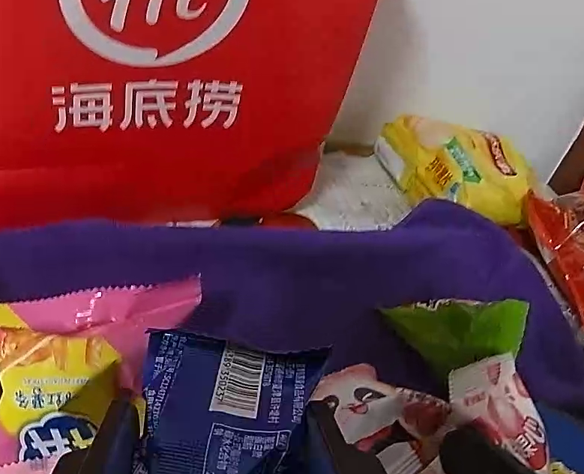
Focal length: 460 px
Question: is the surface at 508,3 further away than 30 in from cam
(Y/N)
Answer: N

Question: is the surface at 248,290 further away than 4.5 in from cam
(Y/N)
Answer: Y

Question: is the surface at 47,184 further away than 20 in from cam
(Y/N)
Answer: N

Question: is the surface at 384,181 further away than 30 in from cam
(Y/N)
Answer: N

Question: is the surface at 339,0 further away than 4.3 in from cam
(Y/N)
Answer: Y

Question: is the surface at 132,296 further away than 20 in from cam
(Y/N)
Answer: N

